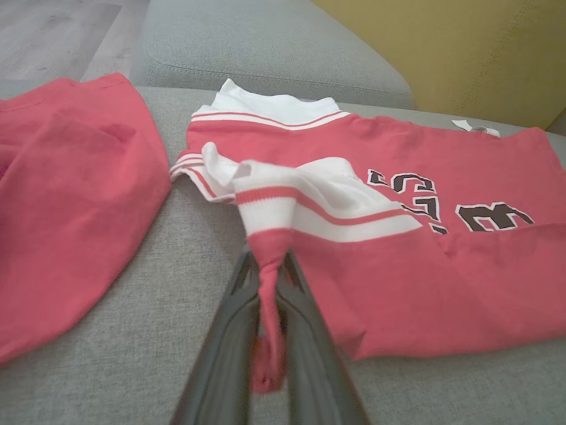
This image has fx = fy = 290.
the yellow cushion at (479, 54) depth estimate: 0.545 m
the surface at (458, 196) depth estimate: 0.243 m
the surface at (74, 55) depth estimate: 1.137 m
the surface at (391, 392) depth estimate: 0.132 m
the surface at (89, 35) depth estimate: 1.328 m
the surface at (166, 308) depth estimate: 0.134 m
